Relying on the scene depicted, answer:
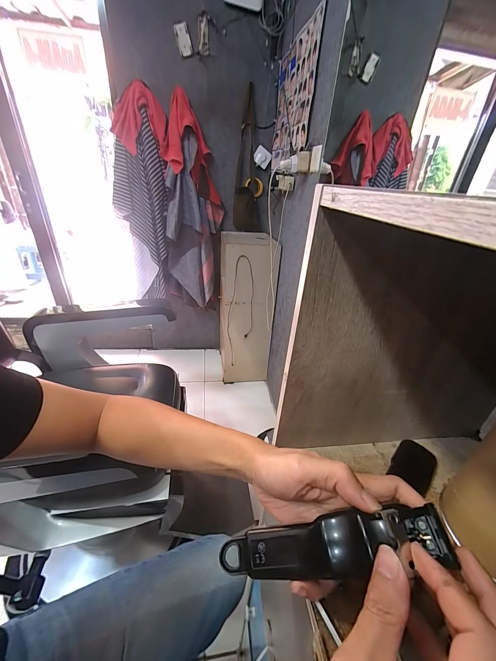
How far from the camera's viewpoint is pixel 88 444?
363mm

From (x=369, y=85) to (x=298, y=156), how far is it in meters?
0.920

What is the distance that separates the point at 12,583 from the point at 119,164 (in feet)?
5.247

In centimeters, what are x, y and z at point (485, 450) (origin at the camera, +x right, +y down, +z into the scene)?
(21.2, 10.7, 23.3)

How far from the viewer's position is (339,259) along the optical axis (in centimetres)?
21.5

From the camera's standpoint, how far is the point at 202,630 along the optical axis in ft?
1.488

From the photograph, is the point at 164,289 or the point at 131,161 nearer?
the point at 131,161

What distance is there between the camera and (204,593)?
476 mm

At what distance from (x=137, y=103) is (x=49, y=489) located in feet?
4.789

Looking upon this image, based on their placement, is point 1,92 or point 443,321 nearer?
point 443,321

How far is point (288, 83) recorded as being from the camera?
1.302 meters

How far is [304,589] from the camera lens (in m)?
0.202

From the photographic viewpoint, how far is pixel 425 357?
28.2 cm

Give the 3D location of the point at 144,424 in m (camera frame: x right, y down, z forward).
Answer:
(-0.134, 0.123, 0.340)

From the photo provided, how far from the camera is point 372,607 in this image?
0.157 meters

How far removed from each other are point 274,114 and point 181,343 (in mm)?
1559

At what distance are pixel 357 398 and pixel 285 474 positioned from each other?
0.133 meters

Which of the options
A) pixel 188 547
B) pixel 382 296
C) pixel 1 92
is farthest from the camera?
pixel 1 92

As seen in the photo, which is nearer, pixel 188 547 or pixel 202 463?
pixel 202 463

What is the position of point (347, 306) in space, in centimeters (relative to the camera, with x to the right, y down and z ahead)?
(9.1, -2.2, 24.0)

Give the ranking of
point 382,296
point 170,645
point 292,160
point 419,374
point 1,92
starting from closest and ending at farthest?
point 382,296
point 419,374
point 170,645
point 292,160
point 1,92

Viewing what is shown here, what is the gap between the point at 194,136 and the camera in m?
1.238

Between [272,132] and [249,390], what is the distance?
1558 millimetres
